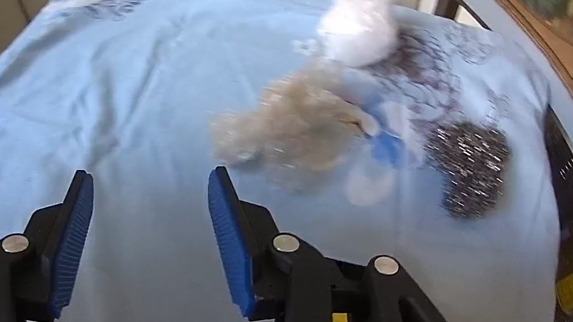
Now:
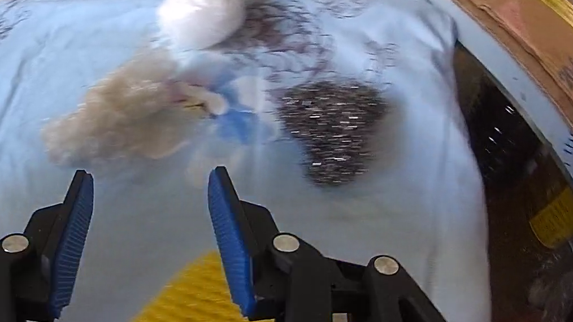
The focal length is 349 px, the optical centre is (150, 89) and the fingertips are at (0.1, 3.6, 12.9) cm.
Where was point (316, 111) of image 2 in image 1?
[467, 148]
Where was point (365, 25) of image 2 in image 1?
[486, 74]
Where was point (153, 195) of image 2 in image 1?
[315, 206]
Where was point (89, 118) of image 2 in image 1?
[276, 121]
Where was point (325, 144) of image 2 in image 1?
[471, 179]
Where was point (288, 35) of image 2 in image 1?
[424, 69]
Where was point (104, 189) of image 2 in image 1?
[269, 195]
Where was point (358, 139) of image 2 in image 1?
[497, 179]
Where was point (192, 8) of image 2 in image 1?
[361, 27]
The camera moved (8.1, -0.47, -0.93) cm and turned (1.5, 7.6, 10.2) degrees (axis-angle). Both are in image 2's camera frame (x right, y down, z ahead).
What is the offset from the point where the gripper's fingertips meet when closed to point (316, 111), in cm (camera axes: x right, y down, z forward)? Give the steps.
Match in image 1: (467, 148)
Lens distortion: too large to triangulate
Estimated depth ≈ 17.0 cm
Right of the camera ≈ 8.8 cm
Down from the camera ≈ 1.2 cm
Offset = (right, down, depth) - fingertips = (8.8, 1.2, 17.0) - (0.1, 3.6, 12.9) = (8.7, -2.4, 4.1) cm
Between the fingers? no
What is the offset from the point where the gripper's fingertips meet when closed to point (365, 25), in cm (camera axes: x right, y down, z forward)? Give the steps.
Match in image 1: (486, 74)
Lens distortion: too large to triangulate
Estimated depth ≈ 23.5 cm
Right of the camera ≈ 17.0 cm
Down from the camera ≈ -5.0 cm
Offset = (right, down, depth) - fingertips = (17.0, -5.0, 23.5) - (0.1, 3.6, 12.9) = (16.9, -8.6, 10.6) cm
Between the fingers? no
